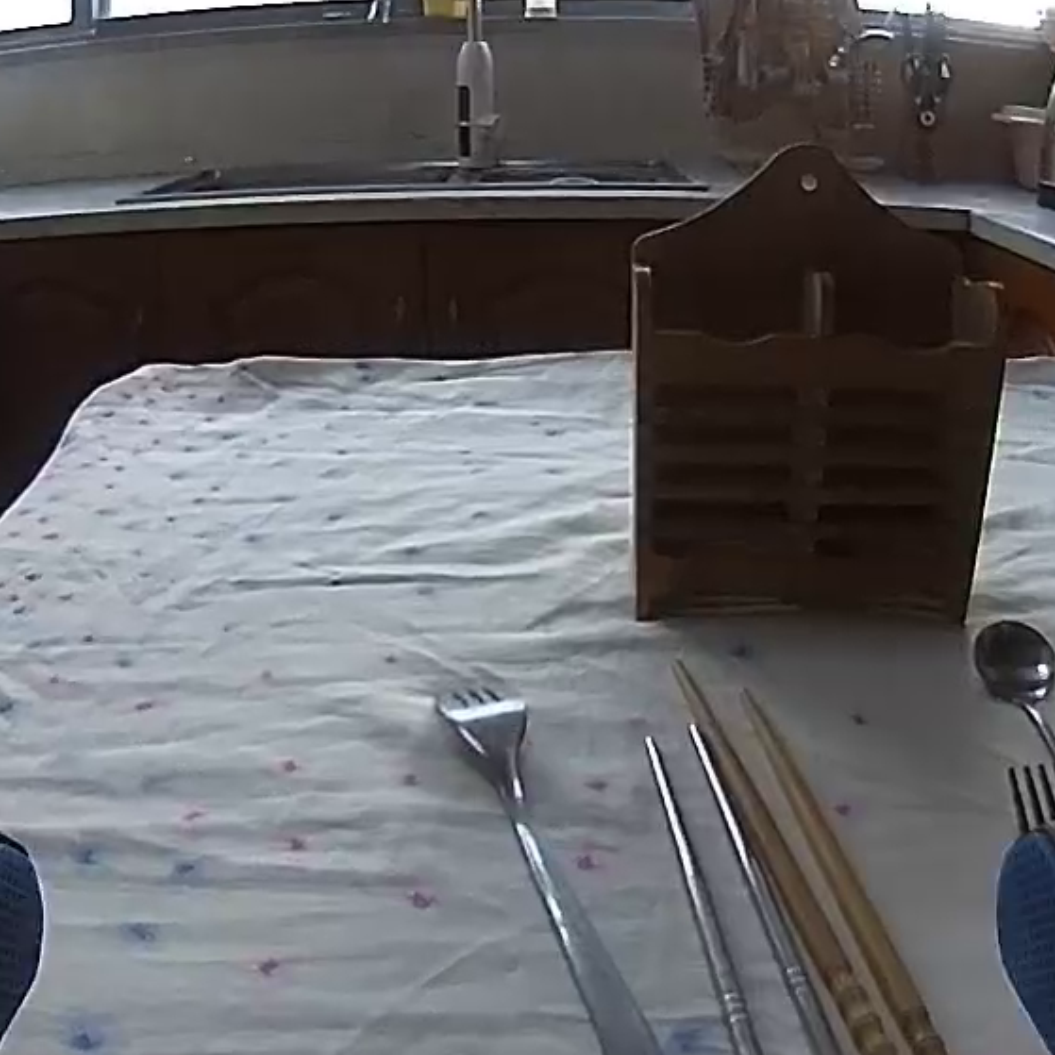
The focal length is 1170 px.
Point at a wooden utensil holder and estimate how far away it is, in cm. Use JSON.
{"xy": [812, 418], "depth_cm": 44.2}
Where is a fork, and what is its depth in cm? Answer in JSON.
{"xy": [553, 889], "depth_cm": 31.5}
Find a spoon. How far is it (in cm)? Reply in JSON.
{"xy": [1020, 667], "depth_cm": 40.5}
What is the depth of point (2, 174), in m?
2.008
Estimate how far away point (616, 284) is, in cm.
150.3
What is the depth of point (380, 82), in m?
1.965
